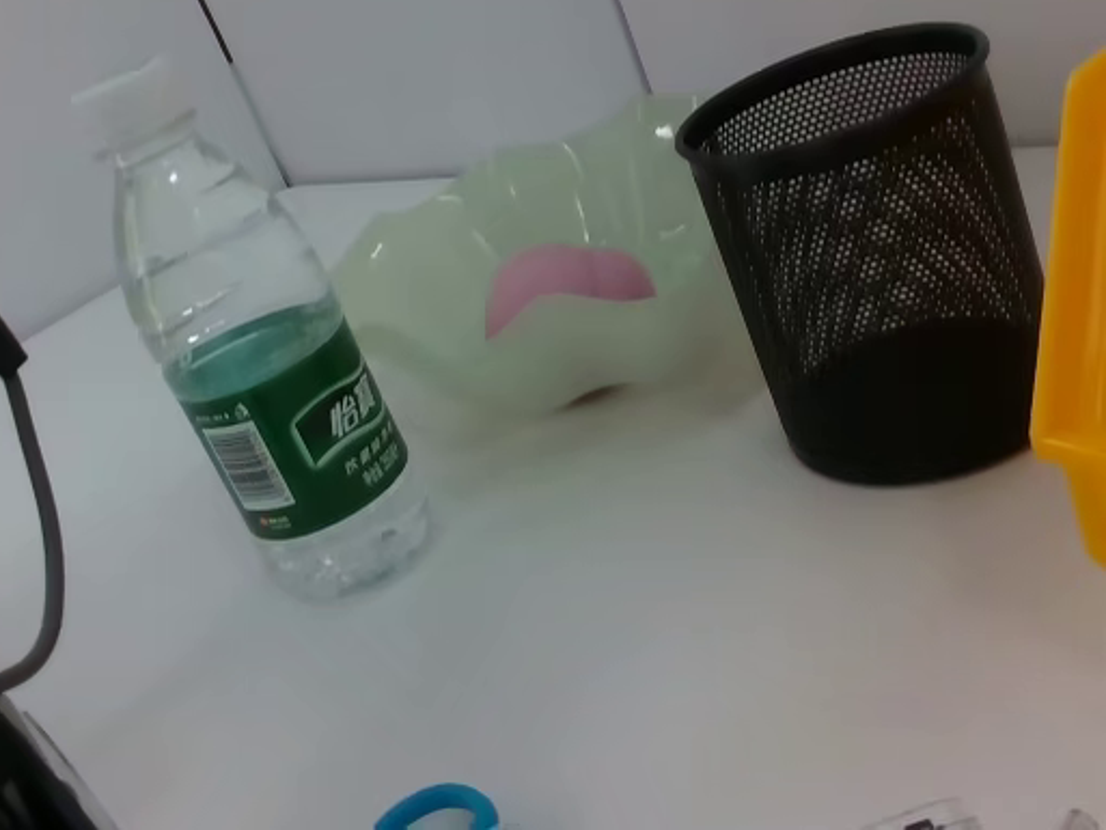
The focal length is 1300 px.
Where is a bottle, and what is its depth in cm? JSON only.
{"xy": [236, 313], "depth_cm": 39.1}
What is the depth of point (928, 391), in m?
0.345
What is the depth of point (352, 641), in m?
0.399
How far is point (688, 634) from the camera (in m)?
0.340
